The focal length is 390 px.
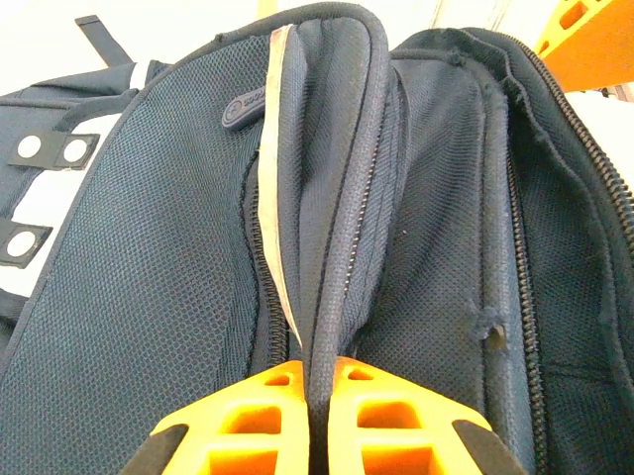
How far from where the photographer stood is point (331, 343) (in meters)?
0.075

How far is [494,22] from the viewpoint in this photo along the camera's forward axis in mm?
505

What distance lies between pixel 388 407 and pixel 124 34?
51.3 centimetres

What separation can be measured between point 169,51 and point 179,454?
468 mm

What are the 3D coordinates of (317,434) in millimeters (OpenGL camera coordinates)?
(1, -35, -69)

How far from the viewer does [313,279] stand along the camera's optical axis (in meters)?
0.081

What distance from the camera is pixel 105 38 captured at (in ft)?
1.433

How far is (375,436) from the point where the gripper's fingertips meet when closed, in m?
0.035

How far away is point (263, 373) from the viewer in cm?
8.2

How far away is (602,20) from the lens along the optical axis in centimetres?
13.6

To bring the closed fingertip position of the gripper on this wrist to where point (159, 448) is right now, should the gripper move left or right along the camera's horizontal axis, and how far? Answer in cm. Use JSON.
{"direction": "left", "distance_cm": 2.5}

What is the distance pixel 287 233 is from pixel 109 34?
47.1 centimetres

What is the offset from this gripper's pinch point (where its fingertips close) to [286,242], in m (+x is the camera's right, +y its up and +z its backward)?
(-0.009, 0.033, -0.008)

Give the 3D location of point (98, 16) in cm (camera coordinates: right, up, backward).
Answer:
(-25.6, 26.3, -45.7)

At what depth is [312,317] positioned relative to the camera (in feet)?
0.253

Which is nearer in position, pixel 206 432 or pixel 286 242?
pixel 206 432

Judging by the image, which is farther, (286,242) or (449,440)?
(286,242)

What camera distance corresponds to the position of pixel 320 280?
78 mm

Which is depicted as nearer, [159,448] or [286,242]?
[159,448]

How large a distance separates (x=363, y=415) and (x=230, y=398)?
25mm

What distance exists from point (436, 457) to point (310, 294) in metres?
0.037

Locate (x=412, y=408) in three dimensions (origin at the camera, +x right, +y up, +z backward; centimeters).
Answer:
(1.8, -3.0, -6.8)

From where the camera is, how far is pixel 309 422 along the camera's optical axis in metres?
0.068
